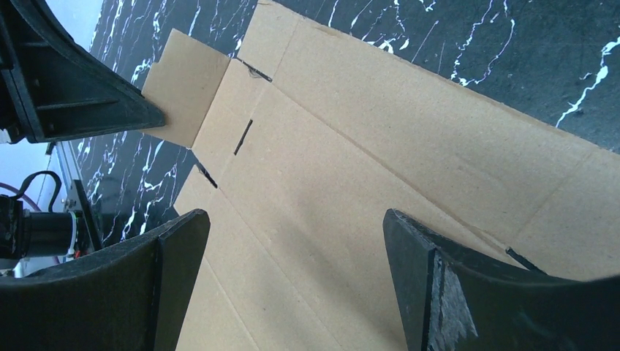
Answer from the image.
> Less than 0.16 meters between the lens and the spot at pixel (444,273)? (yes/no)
yes
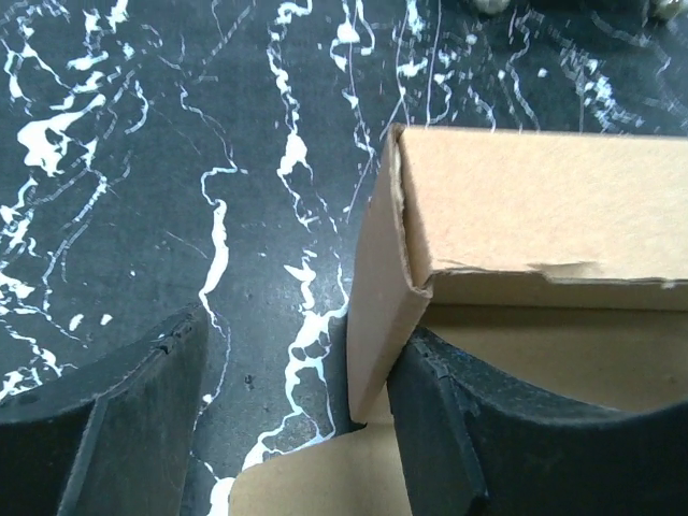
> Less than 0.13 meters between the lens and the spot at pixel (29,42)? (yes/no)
no
